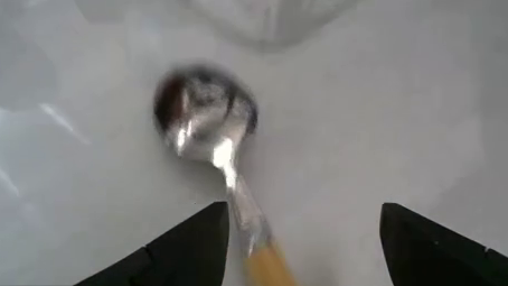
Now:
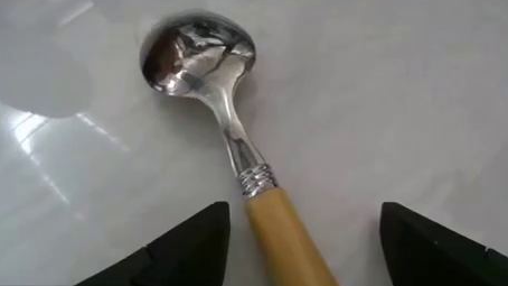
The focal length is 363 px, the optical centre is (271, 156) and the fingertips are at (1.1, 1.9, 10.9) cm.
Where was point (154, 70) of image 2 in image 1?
[165, 119]
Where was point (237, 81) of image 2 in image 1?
[241, 141]
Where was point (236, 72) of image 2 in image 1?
[239, 131]
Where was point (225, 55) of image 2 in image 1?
[228, 113]
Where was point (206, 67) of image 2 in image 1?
[211, 124]
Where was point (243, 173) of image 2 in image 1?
[243, 224]
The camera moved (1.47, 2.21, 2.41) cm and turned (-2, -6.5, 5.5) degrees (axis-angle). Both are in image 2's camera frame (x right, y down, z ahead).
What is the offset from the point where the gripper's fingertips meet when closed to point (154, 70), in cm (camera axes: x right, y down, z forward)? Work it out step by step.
In image 1: (165, 119)
Lens distortion: small
With the camera's turn undone = (165, 119) rotated by (2, 6.5, -5.5) degrees = (205, 115)
Shift in x = 205 - 154 = 51 px
Pixels from centre = 205 - 271 = -66 px
Depth = (focal length * move right - pixels from centre * move ahead) / shift = (363 * 1.47 - (-66) * 2.41) / 51 = (533.61 - (-159.06)) / 51 = 692.67 / 51 = 13.6 cm
Right of the camera = (x - centre x) * depth / focal length = (154 - 271) * 13.6 / 363 = -4.4 cm
Down from the camera = (y - centre y) * depth / focal length = (70 - 156) * 13.6 / 363 = -3.2 cm
Offset = (right, down, depth) - fingertips = (-4.4, -3.2, 13.6) - (1.1, 1.9, 10.9) = (-5.5, -5.1, 2.7) cm
Between the fingers? no
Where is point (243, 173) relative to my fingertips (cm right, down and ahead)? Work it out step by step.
In image 1: (243, 224)
Lens distortion: small
With the camera's turn undone = (243, 224) rotated by (2, 6.5, -5.5) degrees = (290, 211)
Shift in x = 290 - 243 = 47 px
Pixels from centre = 290 - 271 = 19 px
Depth = (focal length * move right - pixels from centre * move ahead) / shift = (363 * 1.47 - 19 * 2.41) / 47 = (533.61 - 45.79) / 47 = 487.82 / 47 = 10.4 cm
Right of the camera = (x - centre x) * depth / focal length = (243 - 271) * 10.4 / 363 = -0.8 cm
Down from the camera = (y - centre y) * depth / focal length = (173 - 156) * 10.4 / 363 = 0.5 cm
Offset = (right, down, depth) - fingertips = (-0.8, 0.5, 10.4) - (1.1, 1.9, 10.9) = (-1.9, -1.4, -0.5) cm
Between the fingers? maybe
